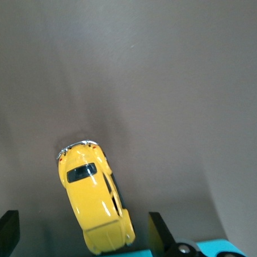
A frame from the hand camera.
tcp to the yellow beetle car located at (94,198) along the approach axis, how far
2.7 centimeters.
